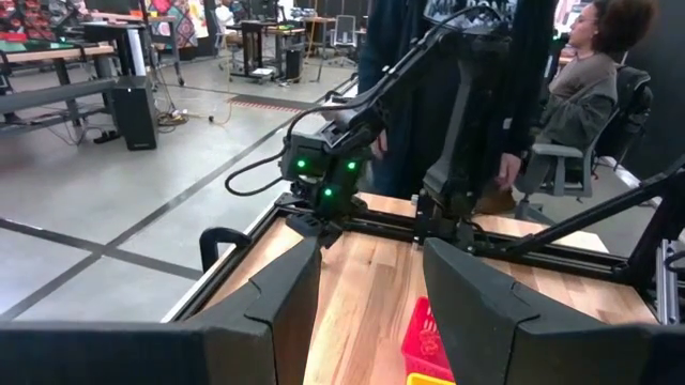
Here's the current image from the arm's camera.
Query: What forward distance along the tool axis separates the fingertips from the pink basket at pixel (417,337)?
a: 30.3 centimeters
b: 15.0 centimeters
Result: a
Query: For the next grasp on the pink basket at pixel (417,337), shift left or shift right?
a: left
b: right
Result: b
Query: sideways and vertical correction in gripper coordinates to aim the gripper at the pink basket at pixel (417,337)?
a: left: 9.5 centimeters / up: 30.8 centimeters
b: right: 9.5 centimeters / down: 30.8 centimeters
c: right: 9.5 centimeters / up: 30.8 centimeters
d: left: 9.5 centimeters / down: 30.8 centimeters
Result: b
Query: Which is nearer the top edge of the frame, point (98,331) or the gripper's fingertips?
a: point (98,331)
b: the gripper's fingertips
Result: b
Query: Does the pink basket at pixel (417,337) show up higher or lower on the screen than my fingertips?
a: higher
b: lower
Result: b
